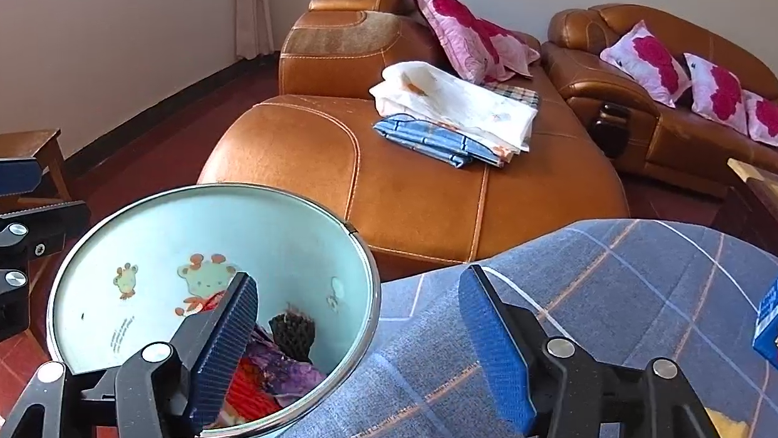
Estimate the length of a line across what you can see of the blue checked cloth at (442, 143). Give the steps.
True size: about 28.4 cm
Endpoints: (381, 119), (500, 166)
Apparent size = sqrt((500 - 381)^2 + (166 - 119)^2) = 128 px
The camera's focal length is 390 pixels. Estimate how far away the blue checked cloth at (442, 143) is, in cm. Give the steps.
Distance = focal length * true size / apparent size = 390 * 28.4 / 128 = 86.5 cm
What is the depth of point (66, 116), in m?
1.260
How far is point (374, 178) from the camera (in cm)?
78.1
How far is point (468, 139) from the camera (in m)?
0.788
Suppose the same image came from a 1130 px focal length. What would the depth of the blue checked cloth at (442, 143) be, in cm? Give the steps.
Distance = focal length * true size / apparent size = 1130 * 28.4 / 128 = 250.7 cm
